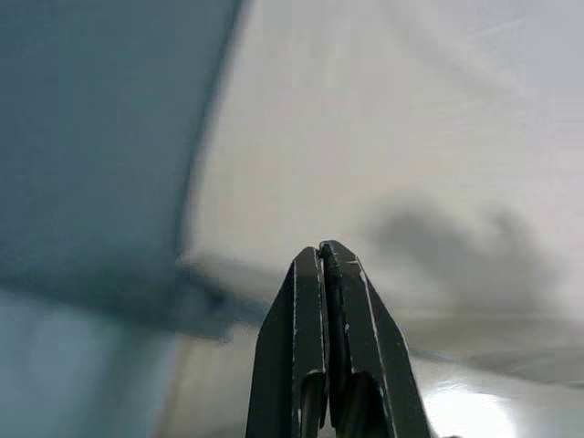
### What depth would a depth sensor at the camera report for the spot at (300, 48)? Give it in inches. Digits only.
19.0

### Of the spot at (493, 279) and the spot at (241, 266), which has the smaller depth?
spot at (493, 279)

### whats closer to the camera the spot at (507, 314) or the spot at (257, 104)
spot at (507, 314)

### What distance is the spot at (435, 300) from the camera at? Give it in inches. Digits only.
13.6

